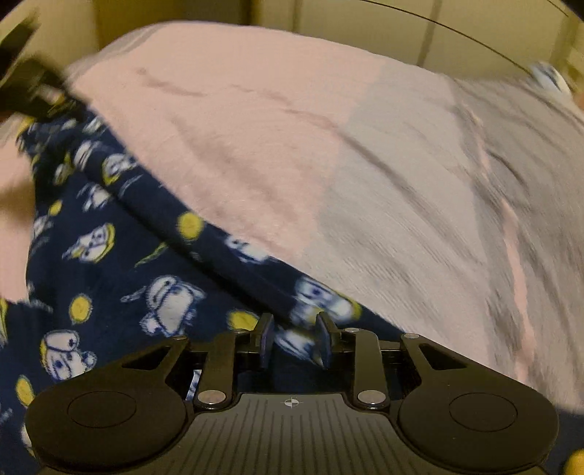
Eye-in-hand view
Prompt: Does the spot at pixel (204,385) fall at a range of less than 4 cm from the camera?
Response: Nope

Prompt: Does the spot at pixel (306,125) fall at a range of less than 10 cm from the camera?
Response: Nope

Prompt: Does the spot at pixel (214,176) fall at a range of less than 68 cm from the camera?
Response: Yep

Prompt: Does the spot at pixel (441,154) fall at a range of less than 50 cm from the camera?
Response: Yep

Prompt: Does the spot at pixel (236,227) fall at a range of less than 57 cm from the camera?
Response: Yep

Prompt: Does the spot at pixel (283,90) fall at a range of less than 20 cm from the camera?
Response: Nope

